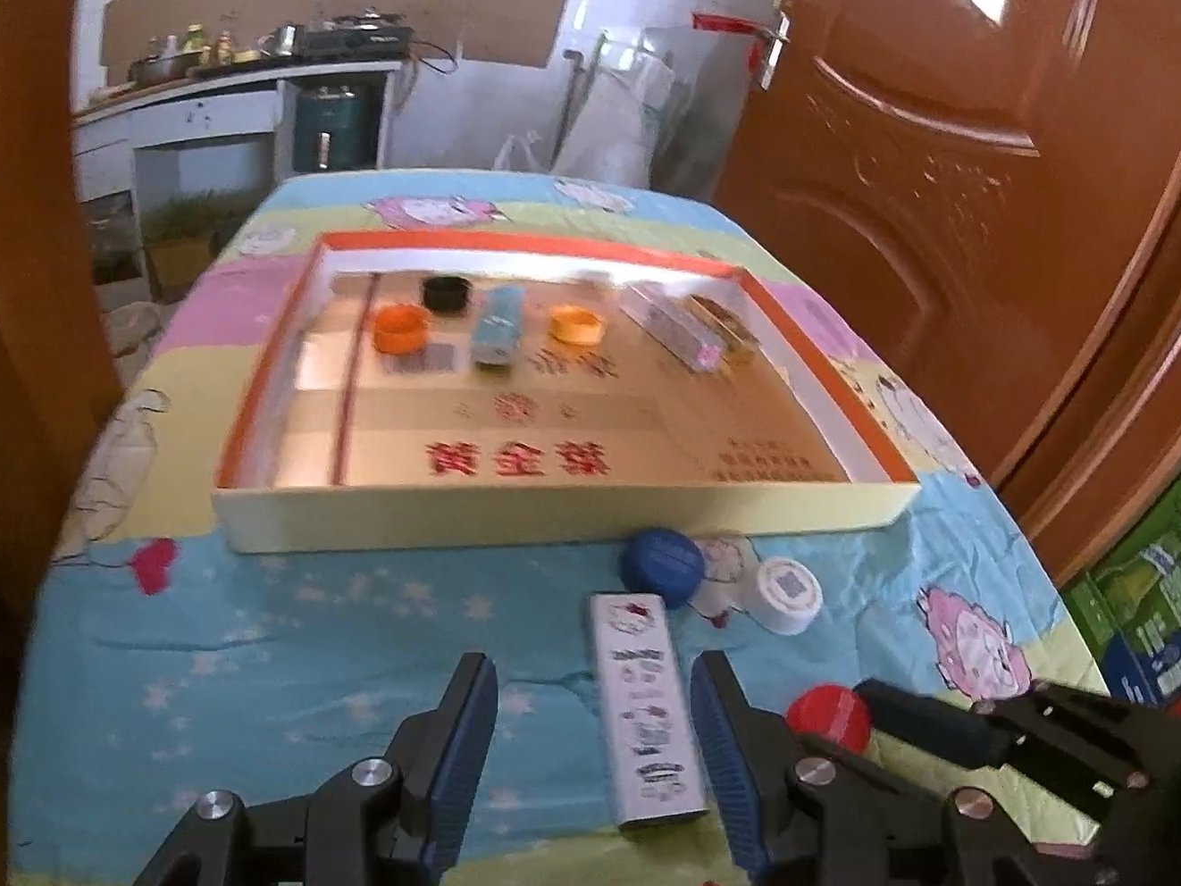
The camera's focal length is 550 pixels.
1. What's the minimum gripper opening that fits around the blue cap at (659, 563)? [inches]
1.2 inches
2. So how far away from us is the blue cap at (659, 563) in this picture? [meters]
0.194 meters
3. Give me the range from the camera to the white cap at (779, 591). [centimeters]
19.9 centimeters
